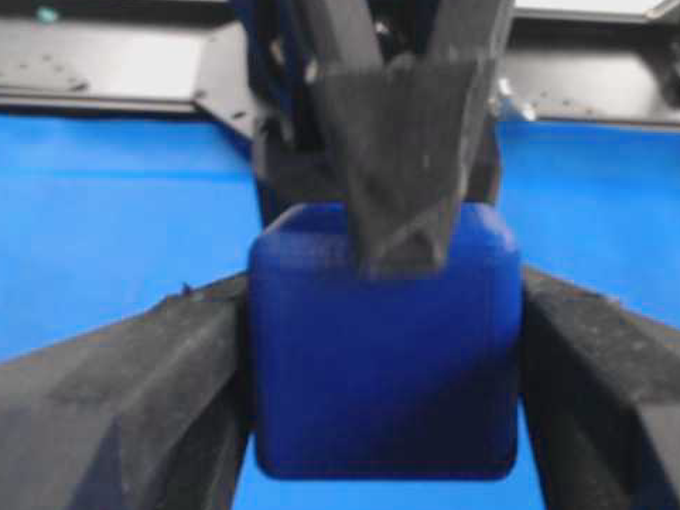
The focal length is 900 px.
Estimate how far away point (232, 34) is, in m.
0.711
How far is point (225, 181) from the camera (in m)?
0.619
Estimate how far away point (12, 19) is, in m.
0.765
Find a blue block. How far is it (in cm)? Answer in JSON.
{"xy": [388, 377], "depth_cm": 13.0}
